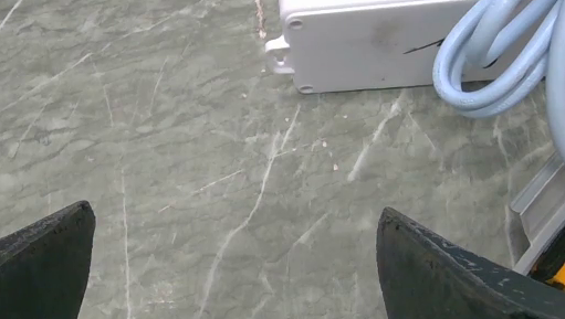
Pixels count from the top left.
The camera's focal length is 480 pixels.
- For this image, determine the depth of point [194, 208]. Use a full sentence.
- From where the picture was taken, point [194, 208] is about 10.0 inches away.
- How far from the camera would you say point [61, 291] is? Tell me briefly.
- Along the camera's viewing axis, point [61, 291] is 4.7 inches out.
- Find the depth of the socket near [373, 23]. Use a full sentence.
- The distance between the camera and the socket near [373, 23] comes out to 8.9 inches.
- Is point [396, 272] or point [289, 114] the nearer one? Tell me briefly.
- Depth-wise, of point [396, 272] and point [289, 114], the nearer is point [396, 272].
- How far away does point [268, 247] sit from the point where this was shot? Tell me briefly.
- The distance from the camera to point [268, 247] is 9.4 inches.
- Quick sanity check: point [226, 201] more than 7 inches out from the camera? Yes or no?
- Yes.
